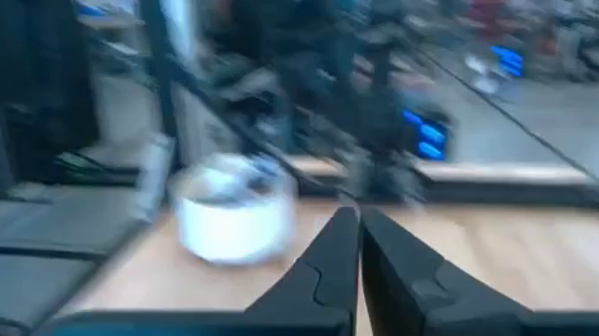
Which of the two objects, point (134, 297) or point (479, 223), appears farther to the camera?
point (479, 223)

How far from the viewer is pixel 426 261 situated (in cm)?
7.4

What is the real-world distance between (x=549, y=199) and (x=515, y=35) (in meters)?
4.27

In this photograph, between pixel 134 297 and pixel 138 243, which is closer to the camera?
pixel 134 297

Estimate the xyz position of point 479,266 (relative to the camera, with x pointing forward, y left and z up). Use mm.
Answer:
(535, -238, -130)

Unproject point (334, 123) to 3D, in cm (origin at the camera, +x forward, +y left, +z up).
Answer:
(35.4, -3.1, 3.9)

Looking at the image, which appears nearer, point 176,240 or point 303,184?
point 176,240

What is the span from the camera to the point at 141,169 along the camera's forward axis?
2.728 ft

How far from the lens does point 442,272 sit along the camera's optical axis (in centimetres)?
7.0

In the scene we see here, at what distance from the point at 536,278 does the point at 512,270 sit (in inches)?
1.13

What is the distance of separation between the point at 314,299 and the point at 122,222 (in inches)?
25.82

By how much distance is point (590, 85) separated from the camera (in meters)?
4.28

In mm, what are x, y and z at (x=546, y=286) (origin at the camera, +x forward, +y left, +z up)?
(493, -304, -146)

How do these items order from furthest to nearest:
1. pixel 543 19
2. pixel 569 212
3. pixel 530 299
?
pixel 543 19 → pixel 569 212 → pixel 530 299

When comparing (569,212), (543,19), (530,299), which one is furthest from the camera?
(543,19)

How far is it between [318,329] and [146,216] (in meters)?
0.66

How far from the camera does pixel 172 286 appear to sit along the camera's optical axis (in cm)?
50.5

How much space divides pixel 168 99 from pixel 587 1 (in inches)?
189.00

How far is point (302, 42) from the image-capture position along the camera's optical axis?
13.29 inches

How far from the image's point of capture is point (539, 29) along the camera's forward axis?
4.17 metres

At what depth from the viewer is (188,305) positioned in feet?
1.55

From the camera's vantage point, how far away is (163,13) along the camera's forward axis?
65.9cm

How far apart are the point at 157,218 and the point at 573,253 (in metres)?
0.62
